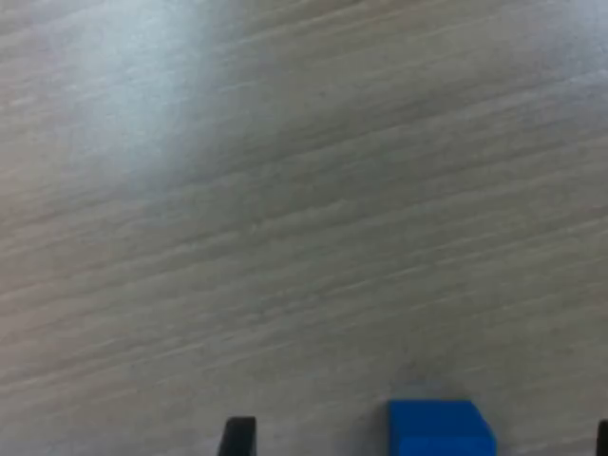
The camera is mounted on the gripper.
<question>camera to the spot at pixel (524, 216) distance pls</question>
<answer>Looks like 173 mm.</answer>
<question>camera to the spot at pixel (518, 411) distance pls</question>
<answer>Looks like 177 mm.</answer>
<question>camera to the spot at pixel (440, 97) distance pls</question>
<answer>Looks like 171 mm.</answer>
